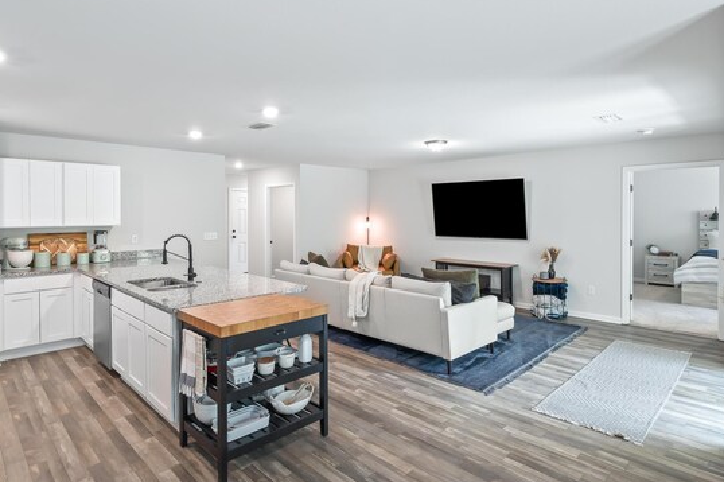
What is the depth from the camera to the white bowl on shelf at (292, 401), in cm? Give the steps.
Opposite edges: (271, 404), (313, 388)
Physical size across the line of sight ≈ 29.5 cm
Apparent size = √((313 - 271)² + (404 - 388)²) = 45 px
Focal length ≈ 440 px
Depth = focal length × physical size / apparent size = 440 × 29.5 / 45 = 288.4 cm
